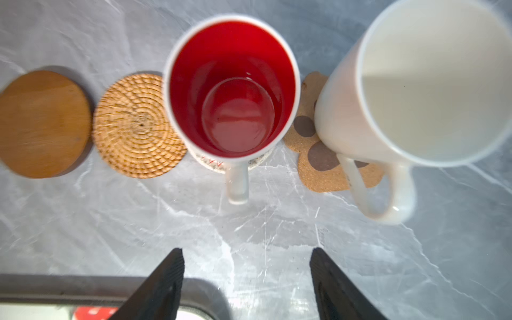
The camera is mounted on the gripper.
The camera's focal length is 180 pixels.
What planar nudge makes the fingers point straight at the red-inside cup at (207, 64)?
left 1.2 in, then up 3.3 in
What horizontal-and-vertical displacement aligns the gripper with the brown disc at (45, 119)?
left 8.5 in, then up 1.3 in
